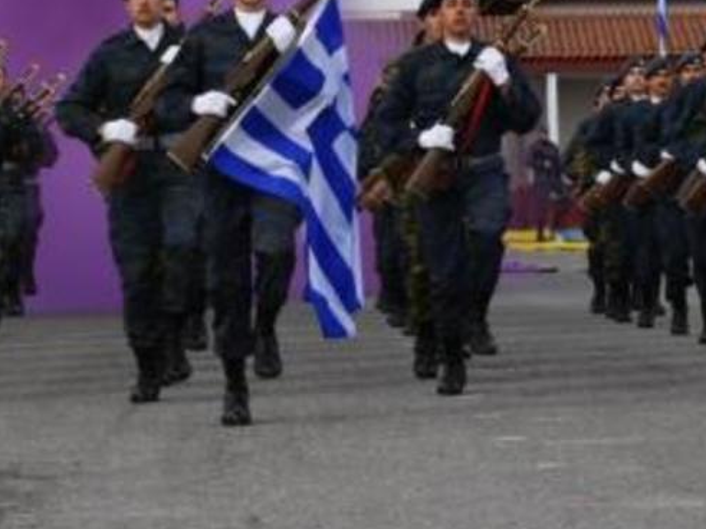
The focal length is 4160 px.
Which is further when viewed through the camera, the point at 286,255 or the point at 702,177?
the point at 702,177

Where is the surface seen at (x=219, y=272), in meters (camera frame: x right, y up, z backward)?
(-0.54, -0.03, -16.70)

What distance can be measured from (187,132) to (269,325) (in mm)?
1354

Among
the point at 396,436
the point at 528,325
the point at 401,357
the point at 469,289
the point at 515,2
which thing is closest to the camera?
the point at 396,436

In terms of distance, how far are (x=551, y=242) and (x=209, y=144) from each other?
38.1 meters

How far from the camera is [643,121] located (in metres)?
25.5

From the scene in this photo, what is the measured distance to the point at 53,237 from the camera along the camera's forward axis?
1271 inches

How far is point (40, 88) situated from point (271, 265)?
45.0 feet

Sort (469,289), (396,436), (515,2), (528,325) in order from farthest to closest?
(515,2)
(528,325)
(469,289)
(396,436)

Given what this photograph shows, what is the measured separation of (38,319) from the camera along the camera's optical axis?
88.5ft

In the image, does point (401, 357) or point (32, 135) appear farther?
point (32, 135)

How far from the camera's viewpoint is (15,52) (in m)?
35.2

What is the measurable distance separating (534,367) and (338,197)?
4.24 feet

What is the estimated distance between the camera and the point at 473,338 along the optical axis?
69.2 ft

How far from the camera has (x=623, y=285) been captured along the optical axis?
26219mm

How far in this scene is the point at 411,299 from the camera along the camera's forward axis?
19851mm

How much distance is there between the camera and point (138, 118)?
1769 centimetres

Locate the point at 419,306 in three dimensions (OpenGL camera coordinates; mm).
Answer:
(309, -198, -19414)

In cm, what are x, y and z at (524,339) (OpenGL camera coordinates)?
(95, -42, -2307)

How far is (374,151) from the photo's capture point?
23131mm

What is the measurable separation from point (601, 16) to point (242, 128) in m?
45.0

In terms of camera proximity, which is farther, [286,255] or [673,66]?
[673,66]

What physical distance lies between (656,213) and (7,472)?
1184cm
